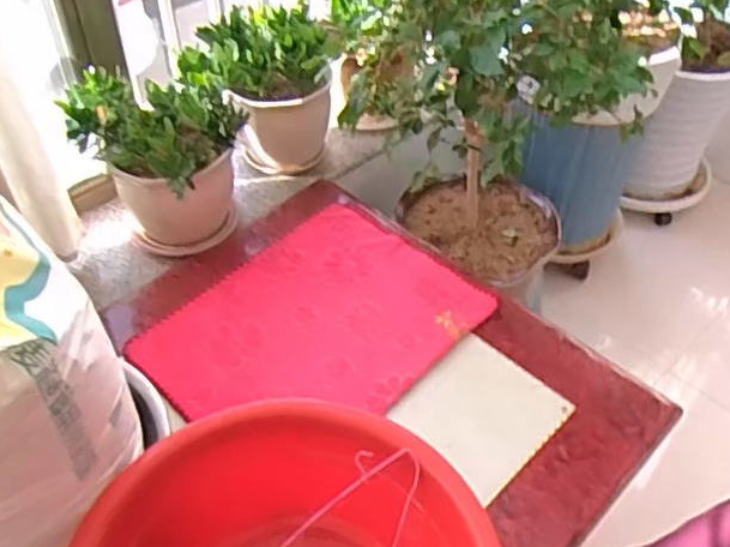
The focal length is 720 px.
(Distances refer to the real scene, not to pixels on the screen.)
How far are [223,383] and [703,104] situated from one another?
141.4 cm

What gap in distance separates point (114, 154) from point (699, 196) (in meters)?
1.554

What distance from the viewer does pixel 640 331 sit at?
2.216 m

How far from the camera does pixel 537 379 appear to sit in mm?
1080

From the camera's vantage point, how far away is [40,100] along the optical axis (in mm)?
1121

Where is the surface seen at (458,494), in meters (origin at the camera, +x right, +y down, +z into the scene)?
(0.102, 0.241, 0.791)

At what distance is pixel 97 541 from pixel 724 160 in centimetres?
181.6

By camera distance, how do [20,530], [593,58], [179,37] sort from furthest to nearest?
[179,37], [593,58], [20,530]

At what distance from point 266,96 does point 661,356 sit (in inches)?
60.52

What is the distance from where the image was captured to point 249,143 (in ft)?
4.461

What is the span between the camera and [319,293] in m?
1.178

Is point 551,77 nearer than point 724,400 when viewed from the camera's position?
Yes

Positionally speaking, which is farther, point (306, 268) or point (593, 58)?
point (306, 268)

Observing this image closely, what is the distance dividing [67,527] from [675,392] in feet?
7.204

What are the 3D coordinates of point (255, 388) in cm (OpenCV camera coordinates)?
(-16.0, 16.8, 106.2)

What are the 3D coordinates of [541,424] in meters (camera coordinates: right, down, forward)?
(0.251, 0.215, 1.034)

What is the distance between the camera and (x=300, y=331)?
1.128 metres

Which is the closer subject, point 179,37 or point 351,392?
point 351,392

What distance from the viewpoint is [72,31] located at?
1148 millimetres

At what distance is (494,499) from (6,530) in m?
0.576

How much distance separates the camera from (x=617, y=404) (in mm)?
1052

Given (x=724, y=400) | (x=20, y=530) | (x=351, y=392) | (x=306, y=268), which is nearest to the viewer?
(x=20, y=530)

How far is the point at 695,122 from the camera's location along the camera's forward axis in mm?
1842
